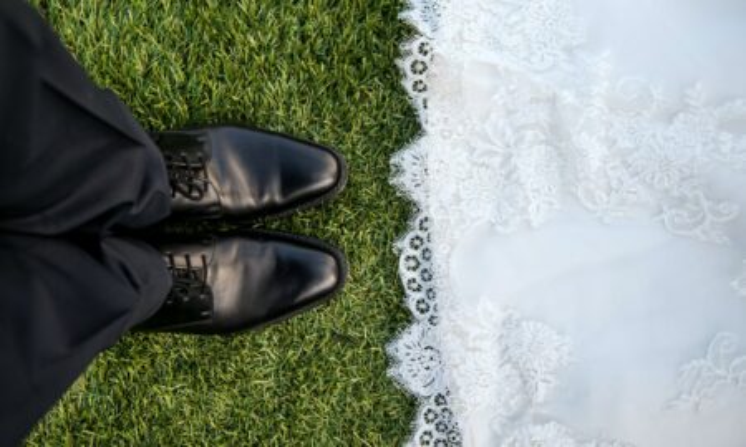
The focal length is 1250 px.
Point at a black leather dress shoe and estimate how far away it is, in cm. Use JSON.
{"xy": [244, 282], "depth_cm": 118.5}
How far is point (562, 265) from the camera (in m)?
1.098
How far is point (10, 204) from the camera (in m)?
0.910
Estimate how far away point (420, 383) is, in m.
1.181
